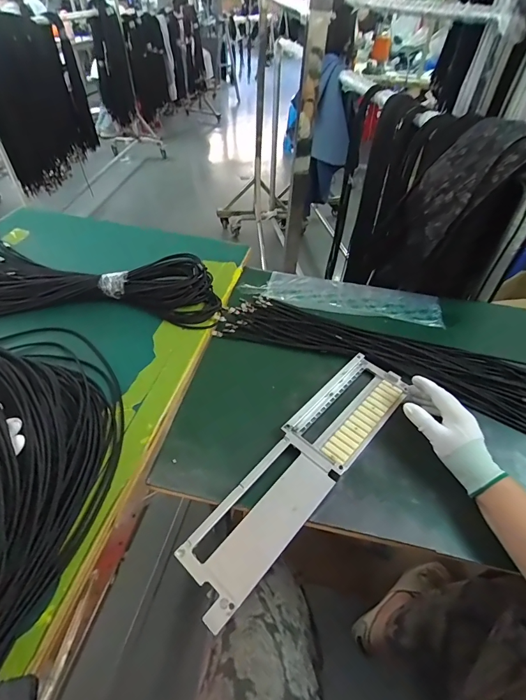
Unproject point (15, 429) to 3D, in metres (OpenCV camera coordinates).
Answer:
(-0.237, 0.076, 0.350)

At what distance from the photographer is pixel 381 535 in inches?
16.88

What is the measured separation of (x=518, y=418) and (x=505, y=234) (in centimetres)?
32.0

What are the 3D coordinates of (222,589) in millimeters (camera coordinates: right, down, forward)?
(-43, 252, 385)

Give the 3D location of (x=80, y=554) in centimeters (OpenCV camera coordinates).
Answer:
(-19.3, 21.6, 38.6)

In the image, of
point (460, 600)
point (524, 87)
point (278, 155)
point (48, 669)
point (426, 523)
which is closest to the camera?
point (426, 523)

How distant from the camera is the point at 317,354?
2.010ft

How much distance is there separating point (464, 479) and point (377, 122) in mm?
949

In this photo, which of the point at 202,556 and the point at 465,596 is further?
the point at 465,596

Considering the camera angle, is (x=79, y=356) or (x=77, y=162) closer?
(x=79, y=356)

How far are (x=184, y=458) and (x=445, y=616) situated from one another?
42.8 centimetres

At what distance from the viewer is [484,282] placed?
27.40 inches

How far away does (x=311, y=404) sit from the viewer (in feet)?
1.77

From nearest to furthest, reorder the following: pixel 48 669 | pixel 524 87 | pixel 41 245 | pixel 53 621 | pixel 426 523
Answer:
pixel 53 621, pixel 426 523, pixel 48 669, pixel 41 245, pixel 524 87

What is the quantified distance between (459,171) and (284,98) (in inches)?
64.91

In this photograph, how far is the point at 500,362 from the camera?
604mm

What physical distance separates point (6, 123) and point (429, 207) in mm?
2176

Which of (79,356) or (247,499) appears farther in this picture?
(79,356)

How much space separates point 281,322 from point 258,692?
1.680 feet

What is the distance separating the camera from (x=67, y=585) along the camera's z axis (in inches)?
14.48

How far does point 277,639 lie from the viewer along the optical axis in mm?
479

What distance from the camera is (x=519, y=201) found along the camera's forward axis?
1.968 ft

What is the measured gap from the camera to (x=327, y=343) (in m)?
0.62
